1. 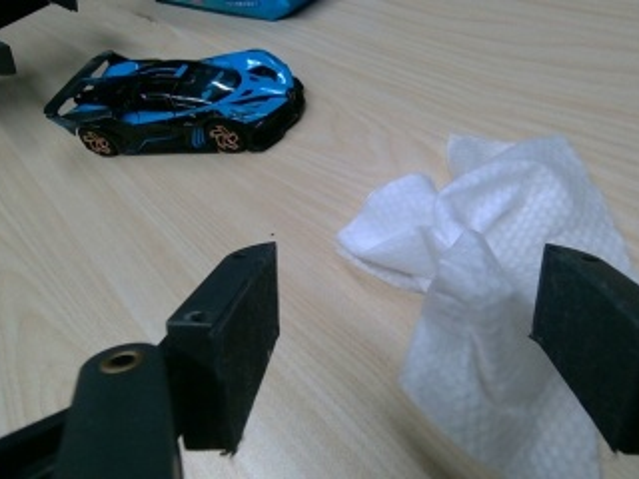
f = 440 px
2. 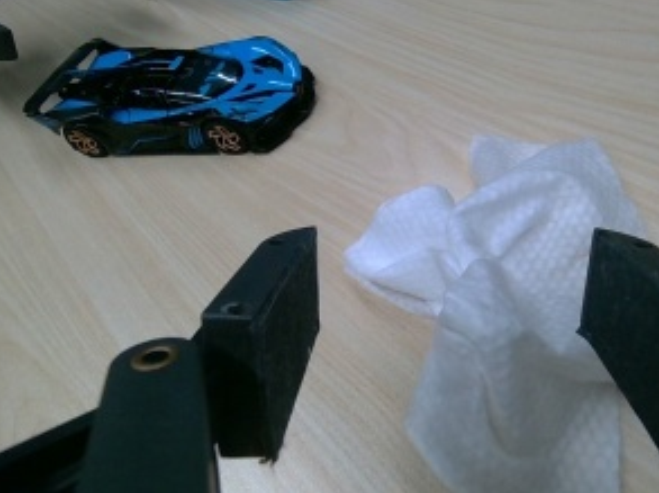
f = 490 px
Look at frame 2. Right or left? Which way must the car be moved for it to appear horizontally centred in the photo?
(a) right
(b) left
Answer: a
